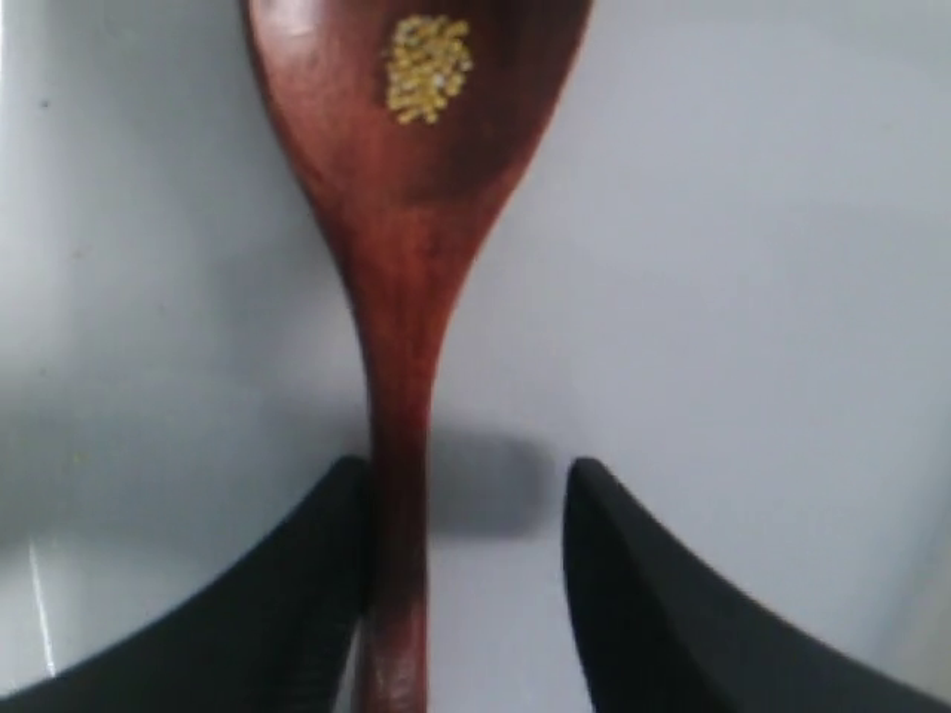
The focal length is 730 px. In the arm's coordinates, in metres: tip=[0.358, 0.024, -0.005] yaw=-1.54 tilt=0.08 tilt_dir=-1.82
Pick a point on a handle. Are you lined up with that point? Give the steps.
Handle: at (398, 446)
Spot straight below the gripper: (466, 496)
Offset right in the image: about -0.011 m
Offset up in the image: about 0.020 m
Image right, in the arm's axes = (cos(yaw), sin(yaw)) = (cos(-1.54), sin(-1.54)) = (0.031, -1.000)
Image up, in the arm's axes = (-sin(yaw), cos(yaw)) = (1.000, 0.031)
Move = offset right * image right + offset up * image up = -0.011 * (0.031, -1.000) + 0.020 * (1.000, 0.031) = (0.020, 0.012) m
Target = tip + move = (0.358, 0.024) + (0.020, 0.012) = (0.378, 0.036) m
Length of the move = sqrt(0.020^2 + 0.012^2) = 0.023 m
Lined up (within 0.02 m)? 0.023 >= 0.02, so no
